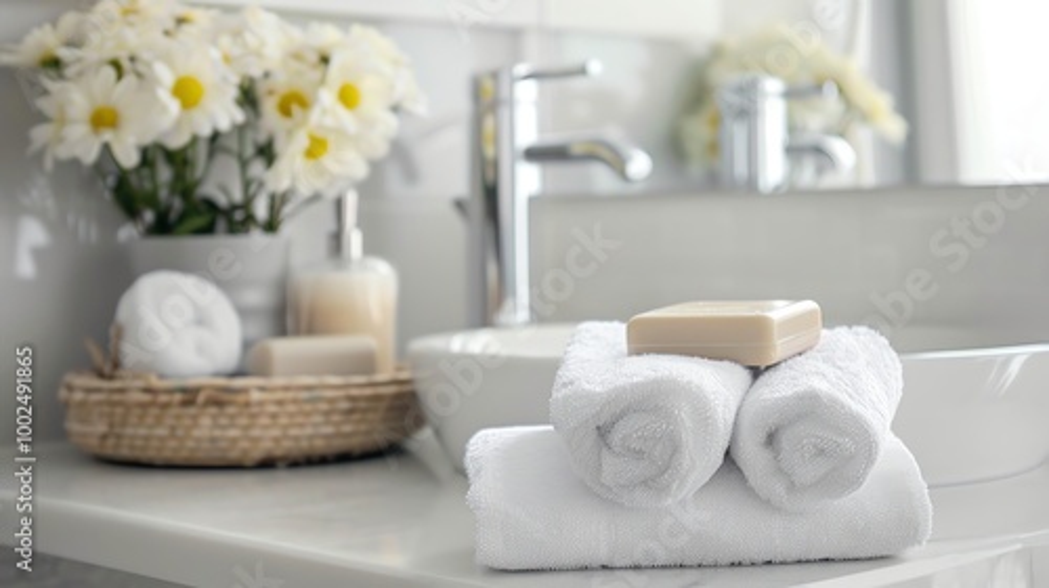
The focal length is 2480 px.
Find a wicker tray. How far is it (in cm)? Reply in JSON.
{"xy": [236, 418], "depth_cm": 189.2}
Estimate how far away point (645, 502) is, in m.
1.475
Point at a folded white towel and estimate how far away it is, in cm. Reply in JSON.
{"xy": [680, 532], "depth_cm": 149.2}
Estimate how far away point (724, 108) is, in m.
2.213
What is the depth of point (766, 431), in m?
1.472
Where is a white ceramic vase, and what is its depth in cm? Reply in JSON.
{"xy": [229, 271], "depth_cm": 203.3}
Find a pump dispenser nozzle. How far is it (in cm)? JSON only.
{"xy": [347, 229], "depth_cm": 206.2}
